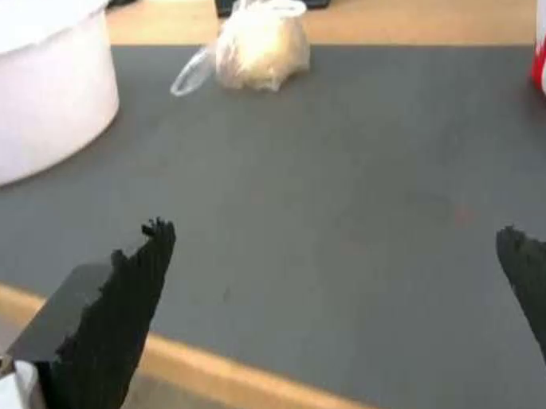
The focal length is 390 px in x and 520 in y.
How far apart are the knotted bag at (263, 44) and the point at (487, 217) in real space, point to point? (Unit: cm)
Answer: Close to 26.8 cm.
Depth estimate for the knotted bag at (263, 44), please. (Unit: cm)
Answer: About 42.5 cm.
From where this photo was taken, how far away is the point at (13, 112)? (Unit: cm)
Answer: 35.0 cm or so.
